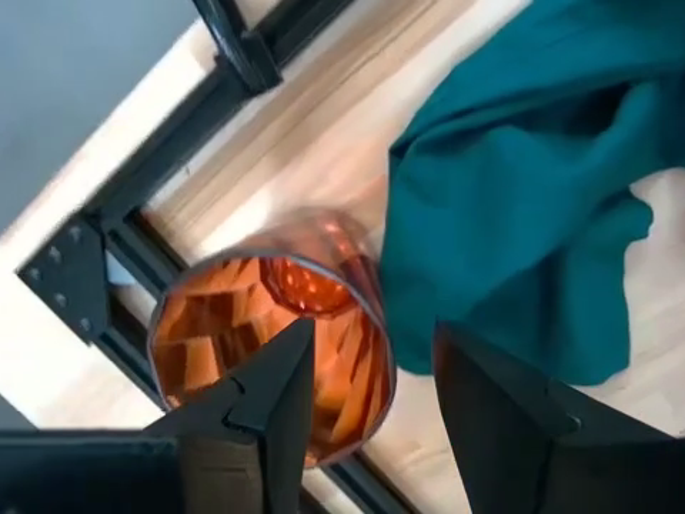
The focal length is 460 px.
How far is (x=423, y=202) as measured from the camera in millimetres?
213

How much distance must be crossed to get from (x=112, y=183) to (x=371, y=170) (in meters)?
0.137

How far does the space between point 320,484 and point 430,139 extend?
0.233 meters

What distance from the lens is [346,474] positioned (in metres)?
0.296

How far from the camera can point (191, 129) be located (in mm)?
233

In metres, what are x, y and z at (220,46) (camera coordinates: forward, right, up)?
(0.218, -0.058, 0.099)

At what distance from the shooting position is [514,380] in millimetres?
73

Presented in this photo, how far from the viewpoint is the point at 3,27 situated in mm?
1071

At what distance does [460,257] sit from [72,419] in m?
0.288

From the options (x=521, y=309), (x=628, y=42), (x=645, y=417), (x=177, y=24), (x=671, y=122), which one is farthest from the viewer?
(x=177, y=24)

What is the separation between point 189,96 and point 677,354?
296mm

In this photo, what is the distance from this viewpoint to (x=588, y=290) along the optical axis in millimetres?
223

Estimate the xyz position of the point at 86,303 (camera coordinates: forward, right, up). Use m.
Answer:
(0.261, -0.146, -0.026)

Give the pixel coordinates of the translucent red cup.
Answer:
[237,343]

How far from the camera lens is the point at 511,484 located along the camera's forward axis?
0.069m

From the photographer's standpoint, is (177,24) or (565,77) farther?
(177,24)

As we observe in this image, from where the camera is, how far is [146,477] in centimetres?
3.5

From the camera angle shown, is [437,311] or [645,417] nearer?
[437,311]
